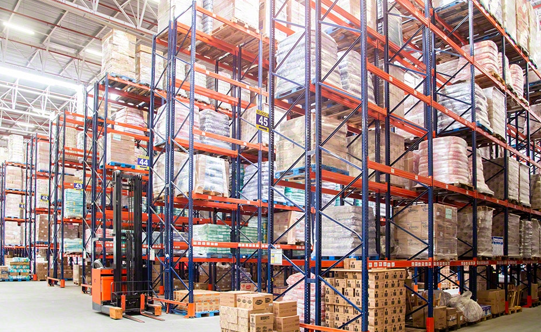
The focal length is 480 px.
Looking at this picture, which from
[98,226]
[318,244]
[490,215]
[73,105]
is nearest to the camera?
[318,244]

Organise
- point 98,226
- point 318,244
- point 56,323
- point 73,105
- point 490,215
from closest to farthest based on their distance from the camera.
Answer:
point 318,244 → point 56,323 → point 490,215 → point 98,226 → point 73,105

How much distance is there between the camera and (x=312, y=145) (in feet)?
24.3

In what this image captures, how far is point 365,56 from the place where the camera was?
7193 millimetres

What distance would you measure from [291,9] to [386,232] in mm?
6261

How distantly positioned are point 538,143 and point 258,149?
1449 centimetres

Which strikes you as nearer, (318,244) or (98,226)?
(318,244)

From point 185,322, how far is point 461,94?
7.84 m

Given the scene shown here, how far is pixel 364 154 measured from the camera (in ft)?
22.9

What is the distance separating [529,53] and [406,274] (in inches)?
391

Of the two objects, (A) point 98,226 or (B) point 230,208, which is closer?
(B) point 230,208

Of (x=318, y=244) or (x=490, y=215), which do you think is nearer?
(x=318, y=244)

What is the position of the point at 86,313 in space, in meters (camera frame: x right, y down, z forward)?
(-3.90, 3.13, 10.14)

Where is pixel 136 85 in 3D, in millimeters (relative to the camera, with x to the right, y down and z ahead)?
(-3923, -2381, 13992)

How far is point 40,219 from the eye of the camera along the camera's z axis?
19.6 metres

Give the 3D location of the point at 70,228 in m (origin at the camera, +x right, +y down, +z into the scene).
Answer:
(-7.90, 2.49, 18.89)

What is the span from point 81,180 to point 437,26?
13.0m

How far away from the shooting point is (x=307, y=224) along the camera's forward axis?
7.26 m

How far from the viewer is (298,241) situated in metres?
12.0

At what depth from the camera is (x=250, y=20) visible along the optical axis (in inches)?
467

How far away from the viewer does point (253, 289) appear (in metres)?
14.0

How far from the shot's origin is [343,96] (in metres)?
8.07

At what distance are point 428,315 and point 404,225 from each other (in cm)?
171
